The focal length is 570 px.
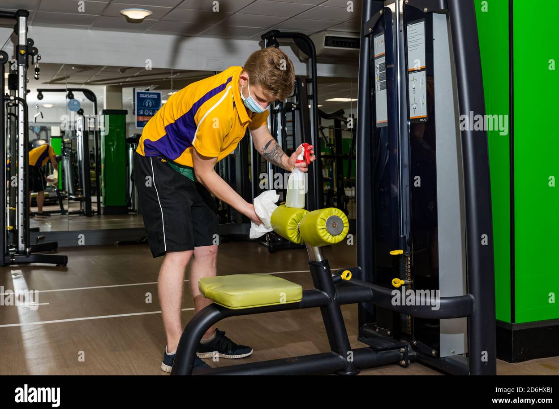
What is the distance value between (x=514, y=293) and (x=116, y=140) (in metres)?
6.01

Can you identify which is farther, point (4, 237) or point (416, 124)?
point (4, 237)

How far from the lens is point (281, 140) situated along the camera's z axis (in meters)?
6.29

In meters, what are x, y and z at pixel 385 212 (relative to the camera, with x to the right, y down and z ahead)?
(0.47, 0.04, 2.51)

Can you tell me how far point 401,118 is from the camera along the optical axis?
2.38 m

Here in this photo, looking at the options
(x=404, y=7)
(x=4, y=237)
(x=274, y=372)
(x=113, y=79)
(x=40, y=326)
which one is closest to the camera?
(x=274, y=372)

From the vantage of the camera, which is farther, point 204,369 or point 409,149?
point 409,149

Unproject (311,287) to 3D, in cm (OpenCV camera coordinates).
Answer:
(22, 58, 398)

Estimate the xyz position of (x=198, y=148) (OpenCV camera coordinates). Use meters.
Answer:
(-0.29, -0.20, 2.02)

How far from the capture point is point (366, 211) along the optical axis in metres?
2.54

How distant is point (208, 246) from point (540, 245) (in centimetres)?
145

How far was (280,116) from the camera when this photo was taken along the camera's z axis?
6.33 metres

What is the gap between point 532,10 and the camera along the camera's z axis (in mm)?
2388

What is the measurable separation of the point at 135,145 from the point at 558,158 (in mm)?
5806

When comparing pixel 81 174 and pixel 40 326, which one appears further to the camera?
pixel 81 174

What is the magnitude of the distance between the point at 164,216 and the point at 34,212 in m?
6.58

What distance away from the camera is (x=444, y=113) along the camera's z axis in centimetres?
225

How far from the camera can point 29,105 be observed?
10425 mm

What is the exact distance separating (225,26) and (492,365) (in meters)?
5.09

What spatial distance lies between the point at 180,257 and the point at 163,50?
4.98m

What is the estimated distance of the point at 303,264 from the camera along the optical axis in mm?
5098

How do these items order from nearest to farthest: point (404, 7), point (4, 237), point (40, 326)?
point (404, 7), point (40, 326), point (4, 237)

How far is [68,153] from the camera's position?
24.1 ft
